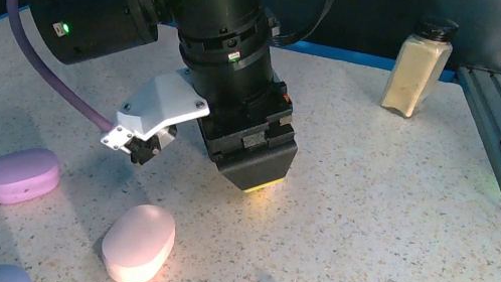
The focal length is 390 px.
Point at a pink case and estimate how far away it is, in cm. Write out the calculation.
Location: (139, 244)
Endpoints: (109, 274), (169, 214)
Size in the image = √((169 - 109)² + (274 - 214)²) = 85 px
Physical size ≈ 5.8 cm
Depth = focal length · physical size / size in the image = 390 · 5.8 / 85 = 26.6 cm
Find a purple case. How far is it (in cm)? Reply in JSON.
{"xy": [19, 175], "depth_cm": 30.2}
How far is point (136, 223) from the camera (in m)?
0.27
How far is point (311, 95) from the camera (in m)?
0.49
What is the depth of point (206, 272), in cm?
27.5
